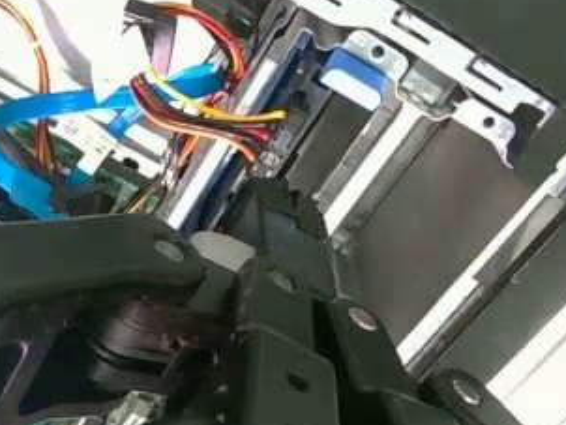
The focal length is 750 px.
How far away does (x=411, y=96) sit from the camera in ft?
0.684

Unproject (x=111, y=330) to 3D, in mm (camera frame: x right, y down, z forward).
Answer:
(-25, 17, 107)

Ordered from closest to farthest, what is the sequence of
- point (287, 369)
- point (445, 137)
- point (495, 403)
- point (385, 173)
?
point (287, 369) → point (495, 403) → point (445, 137) → point (385, 173)

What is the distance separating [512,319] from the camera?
213 millimetres

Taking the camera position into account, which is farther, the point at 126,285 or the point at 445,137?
the point at 445,137

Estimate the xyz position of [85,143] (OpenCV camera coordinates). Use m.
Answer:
(-0.084, -0.029, 0.315)

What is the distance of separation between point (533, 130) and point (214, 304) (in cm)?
11.3

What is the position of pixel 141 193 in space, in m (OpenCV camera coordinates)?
(-0.061, -0.008, 0.319)

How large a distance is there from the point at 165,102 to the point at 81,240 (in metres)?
0.117

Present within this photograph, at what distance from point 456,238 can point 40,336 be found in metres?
0.195

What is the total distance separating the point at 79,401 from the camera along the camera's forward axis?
0.343 ft

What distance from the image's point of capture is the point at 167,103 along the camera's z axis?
0.700ft

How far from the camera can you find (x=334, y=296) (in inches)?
5.45

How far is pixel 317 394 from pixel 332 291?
51 mm

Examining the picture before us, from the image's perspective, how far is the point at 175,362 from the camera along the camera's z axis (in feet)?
0.369

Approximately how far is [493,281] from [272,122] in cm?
7.7

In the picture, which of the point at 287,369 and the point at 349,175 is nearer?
the point at 287,369

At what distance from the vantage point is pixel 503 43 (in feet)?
0.592

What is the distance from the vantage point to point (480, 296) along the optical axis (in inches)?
8.52

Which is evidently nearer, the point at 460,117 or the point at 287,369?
the point at 287,369

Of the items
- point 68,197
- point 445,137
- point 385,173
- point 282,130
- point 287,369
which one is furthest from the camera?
point 385,173

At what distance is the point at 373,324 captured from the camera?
13.3cm

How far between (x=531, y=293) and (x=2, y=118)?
164mm
